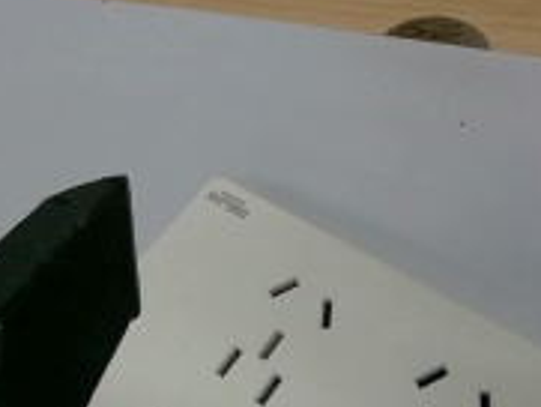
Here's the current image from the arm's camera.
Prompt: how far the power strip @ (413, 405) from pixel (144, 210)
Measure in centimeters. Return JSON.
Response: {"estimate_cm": 11.8}

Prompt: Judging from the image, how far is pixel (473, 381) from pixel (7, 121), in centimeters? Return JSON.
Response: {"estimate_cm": 20.6}

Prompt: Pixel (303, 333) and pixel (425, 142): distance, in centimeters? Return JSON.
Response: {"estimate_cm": 8.9}

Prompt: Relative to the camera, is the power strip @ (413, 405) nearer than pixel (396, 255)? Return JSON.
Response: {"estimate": true}

